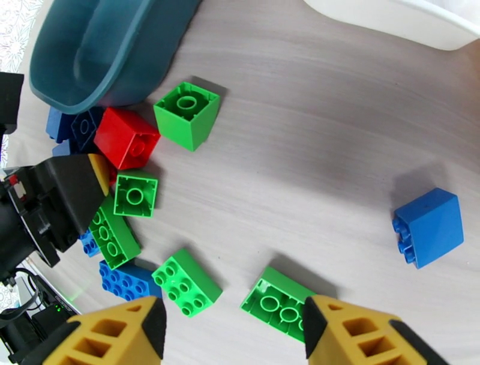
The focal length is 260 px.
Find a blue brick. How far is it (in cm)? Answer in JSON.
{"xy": [427, 224], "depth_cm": 10.7}
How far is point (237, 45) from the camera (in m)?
0.16
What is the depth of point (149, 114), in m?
0.19
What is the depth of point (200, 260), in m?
0.19
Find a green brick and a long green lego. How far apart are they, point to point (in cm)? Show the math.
Green brick: pixel (185, 114), depth ≈ 15.5 cm
Long green lego: pixel (275, 301), depth ≈ 15.8 cm
Gap in the image plane ≈ 13.6 cm
Depth gap = 15.8 − 15.5 = 0.3 cm
Total distance = √(gap in the image plane² + depth gap²) = √(13.6² + 0.3²) = 13.6 cm
